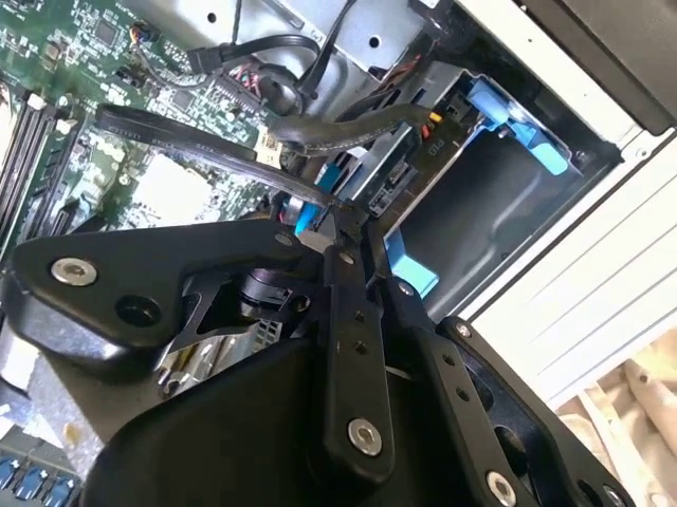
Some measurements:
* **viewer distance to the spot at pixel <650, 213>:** 34.1 centimeters.
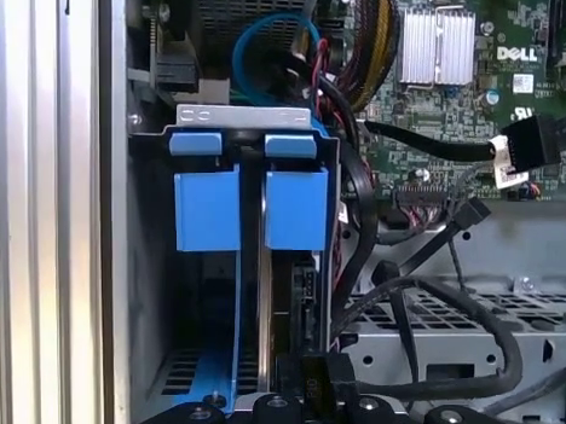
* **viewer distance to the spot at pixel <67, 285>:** 30.6 centimeters.
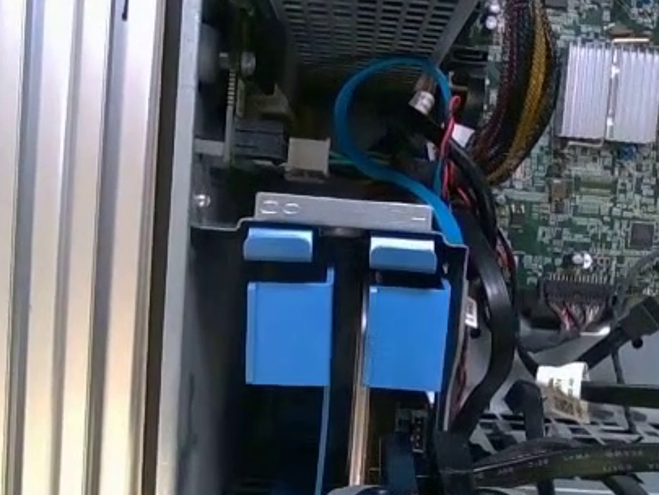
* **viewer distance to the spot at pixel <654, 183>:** 29.0 centimeters.
